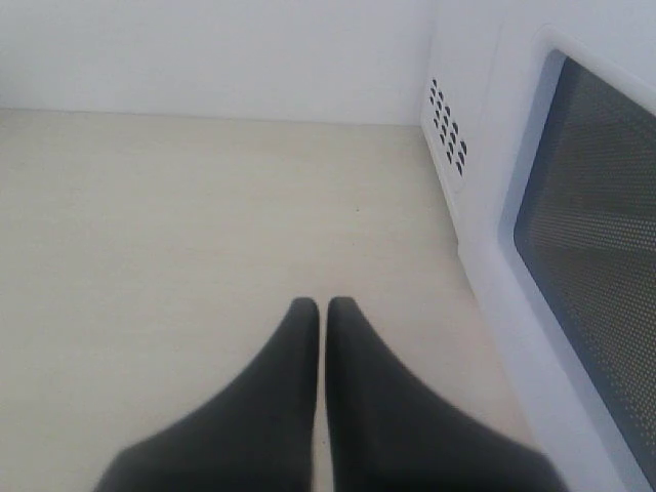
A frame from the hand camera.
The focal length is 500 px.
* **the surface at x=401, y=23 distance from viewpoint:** 57 centimetres
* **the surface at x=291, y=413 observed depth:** 7 centimetres
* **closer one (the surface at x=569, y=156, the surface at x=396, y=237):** the surface at x=569, y=156
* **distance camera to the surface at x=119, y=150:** 58 centimetres
